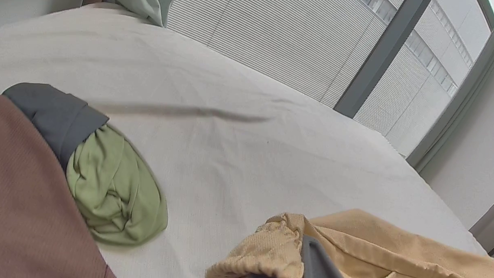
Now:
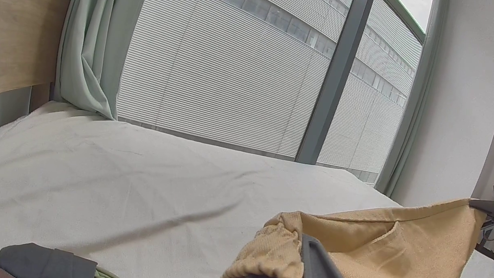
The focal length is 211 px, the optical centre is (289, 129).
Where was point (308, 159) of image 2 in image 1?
[347, 111]
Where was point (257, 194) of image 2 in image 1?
[291, 120]
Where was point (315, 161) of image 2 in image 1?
[352, 116]
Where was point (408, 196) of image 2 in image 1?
[434, 181]
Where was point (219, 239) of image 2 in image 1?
[242, 140]
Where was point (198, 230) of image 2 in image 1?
[224, 126]
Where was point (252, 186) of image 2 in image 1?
[287, 112]
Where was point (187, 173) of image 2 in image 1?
[225, 82]
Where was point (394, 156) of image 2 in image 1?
[432, 136]
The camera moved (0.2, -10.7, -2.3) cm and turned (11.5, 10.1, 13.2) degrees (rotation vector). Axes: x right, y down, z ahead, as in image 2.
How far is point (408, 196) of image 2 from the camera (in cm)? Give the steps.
In image 1: (434, 181)
Lens distortion: too large to triangulate
Depth ≈ 187.5 cm
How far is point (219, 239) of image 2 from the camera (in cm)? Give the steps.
In image 1: (242, 140)
Lens distortion: too large to triangulate
Depth ≈ 42.6 cm
